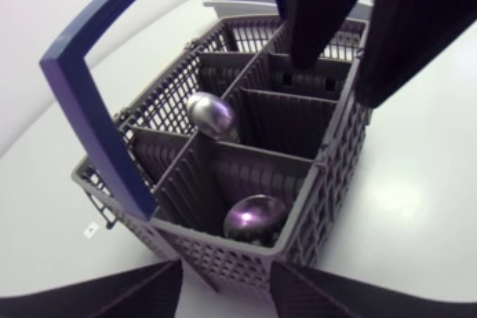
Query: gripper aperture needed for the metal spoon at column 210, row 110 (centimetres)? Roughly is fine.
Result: 2 cm.
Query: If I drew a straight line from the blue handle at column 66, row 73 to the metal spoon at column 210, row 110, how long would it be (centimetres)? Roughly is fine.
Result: 10 cm.
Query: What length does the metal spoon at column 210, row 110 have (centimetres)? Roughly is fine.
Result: 3 cm.
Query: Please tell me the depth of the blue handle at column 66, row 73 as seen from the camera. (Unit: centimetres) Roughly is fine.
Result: 9 cm.
